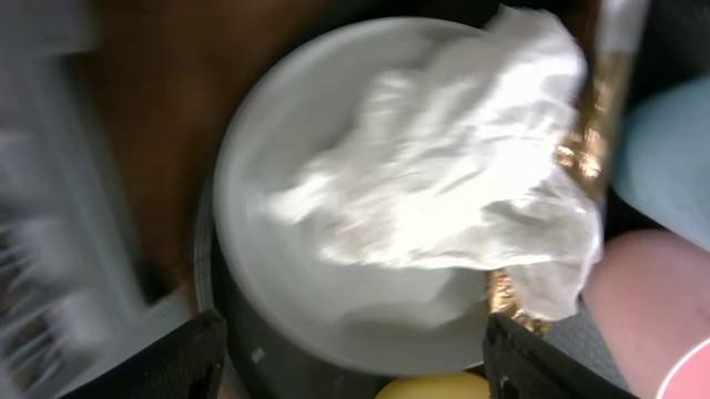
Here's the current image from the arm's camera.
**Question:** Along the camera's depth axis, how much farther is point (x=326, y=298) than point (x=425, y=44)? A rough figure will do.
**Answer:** 64 millimeters

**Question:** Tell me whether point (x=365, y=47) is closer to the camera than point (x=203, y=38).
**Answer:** Yes

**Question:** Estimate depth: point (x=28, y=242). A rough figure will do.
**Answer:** 168 millimeters

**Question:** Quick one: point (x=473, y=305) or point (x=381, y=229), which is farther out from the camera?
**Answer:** Point (x=473, y=305)

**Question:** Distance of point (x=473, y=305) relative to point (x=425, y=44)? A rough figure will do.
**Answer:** 148 millimeters

